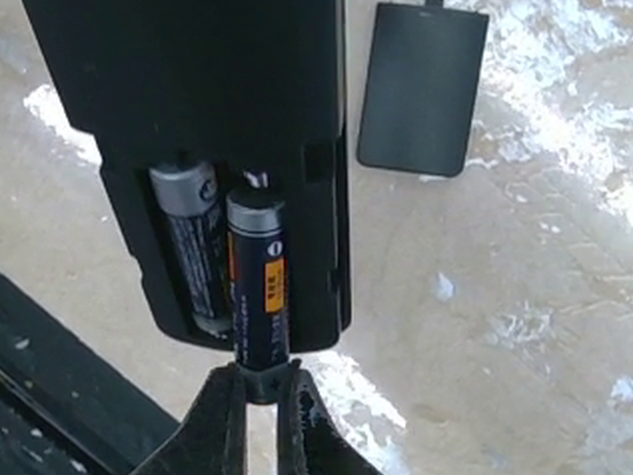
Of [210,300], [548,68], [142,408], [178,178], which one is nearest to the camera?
[178,178]

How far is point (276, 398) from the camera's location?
0.13 m

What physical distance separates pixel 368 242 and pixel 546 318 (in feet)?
0.23

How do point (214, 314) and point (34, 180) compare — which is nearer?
point (214, 314)

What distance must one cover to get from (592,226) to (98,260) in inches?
7.13

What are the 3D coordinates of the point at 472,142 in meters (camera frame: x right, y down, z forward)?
(0.054, -0.033, 0.283)

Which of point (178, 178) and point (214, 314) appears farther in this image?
point (214, 314)

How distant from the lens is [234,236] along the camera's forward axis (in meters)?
0.12

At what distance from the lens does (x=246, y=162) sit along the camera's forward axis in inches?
4.27

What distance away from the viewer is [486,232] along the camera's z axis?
0.29 meters

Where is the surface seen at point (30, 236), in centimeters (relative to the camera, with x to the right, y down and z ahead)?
(-11.0, 0.0, 29.6)

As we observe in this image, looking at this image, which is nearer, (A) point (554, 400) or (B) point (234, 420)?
(B) point (234, 420)

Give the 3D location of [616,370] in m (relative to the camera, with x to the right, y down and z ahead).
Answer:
(0.109, 0.049, 0.291)

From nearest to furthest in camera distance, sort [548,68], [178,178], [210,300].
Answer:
[178,178] < [210,300] < [548,68]

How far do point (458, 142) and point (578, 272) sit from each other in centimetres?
6.4

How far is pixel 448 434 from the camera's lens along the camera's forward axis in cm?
29.8

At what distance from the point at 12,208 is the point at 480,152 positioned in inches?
6.87

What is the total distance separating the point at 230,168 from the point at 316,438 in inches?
1.55

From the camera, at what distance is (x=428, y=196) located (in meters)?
0.29

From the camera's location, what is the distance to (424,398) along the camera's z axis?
297mm

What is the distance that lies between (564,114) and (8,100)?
200 millimetres

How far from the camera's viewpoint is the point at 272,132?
0.341 feet

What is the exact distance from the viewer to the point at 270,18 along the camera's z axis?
90mm
